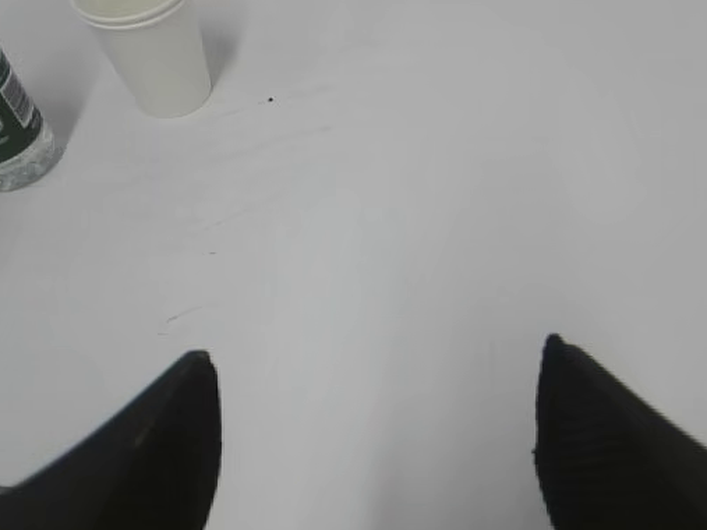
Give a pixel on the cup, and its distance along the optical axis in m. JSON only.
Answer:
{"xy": [148, 31], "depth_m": 0.406}

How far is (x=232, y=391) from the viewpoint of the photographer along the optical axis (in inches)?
14.07

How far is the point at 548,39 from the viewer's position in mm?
488

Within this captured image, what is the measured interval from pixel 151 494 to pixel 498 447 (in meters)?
0.265

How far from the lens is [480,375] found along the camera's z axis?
35.0 cm

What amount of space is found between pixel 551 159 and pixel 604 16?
150 millimetres

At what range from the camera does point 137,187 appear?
0.441 m

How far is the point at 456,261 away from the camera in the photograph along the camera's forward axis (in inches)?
15.36

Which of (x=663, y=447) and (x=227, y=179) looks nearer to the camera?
(x=663, y=447)

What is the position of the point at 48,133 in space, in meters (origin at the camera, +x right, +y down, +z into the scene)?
(-0.192, -0.083, 0.442)

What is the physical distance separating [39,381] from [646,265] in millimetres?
333

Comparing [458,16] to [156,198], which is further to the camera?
[458,16]

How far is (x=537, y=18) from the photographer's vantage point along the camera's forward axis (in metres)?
0.502

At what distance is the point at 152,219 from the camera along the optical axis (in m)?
0.426

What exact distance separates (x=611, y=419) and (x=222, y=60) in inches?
18.30

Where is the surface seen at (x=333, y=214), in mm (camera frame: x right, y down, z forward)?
(-12, -31, 417)

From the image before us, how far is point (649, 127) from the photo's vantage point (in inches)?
17.07

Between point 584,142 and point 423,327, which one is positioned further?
point 584,142
